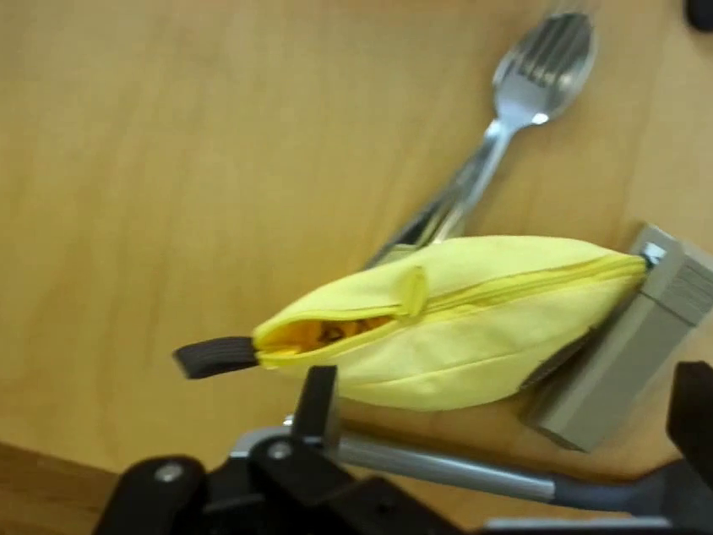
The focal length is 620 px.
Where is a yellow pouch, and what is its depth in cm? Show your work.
Position in the image: (435, 328)
Edges: (392, 261), (447, 409)
Size in the image = √((447 - 392)² + (409 - 261)²) = 158 px
Actual size ≈ 8.2 cm
Depth = focal length · actual size / size in the image = 620 · 8.2 / 158 = 32.2 cm
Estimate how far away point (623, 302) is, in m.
0.321
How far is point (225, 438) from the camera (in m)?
0.367
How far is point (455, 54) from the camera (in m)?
0.341
